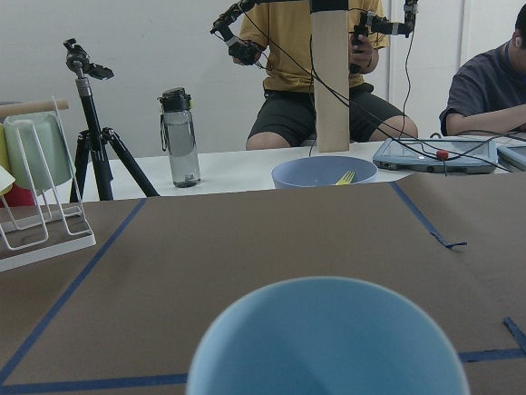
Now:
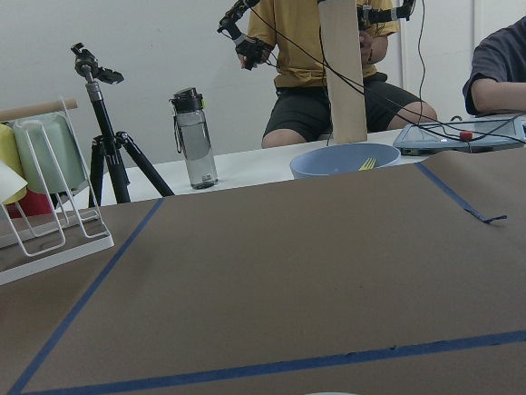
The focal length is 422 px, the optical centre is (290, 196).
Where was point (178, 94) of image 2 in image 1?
[166, 94]
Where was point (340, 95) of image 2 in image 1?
[325, 105]
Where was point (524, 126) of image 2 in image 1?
[498, 149]
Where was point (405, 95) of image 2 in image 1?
[389, 109]
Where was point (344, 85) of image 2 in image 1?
[330, 96]
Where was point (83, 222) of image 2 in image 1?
[66, 218]
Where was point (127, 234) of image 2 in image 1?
[109, 234]
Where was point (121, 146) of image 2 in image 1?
[107, 142]
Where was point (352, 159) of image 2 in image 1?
[332, 171]
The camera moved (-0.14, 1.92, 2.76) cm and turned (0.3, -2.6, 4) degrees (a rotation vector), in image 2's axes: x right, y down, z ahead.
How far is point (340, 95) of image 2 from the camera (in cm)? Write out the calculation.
Same point in image 1: (325, 105)
Lens distortion: small
Corrected for the turn = (325, 105) rotated by (-0.3, 2.6, -4) degrees = (338, 104)
Shift in y = 104 − 95 = 9 px, too small to triangulate
Depth by eye ≈ 119.4 cm
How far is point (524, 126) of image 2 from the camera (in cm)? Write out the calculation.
Same point in image 1: (498, 149)
Lens distortion: small
Corrected for the turn = (498, 149) rotated by (-0.3, 2.6, -4) degrees = (518, 135)
Shift in y = 135 − 126 = 9 px, too small to triangulate
Depth by eye ≈ 104.3 cm
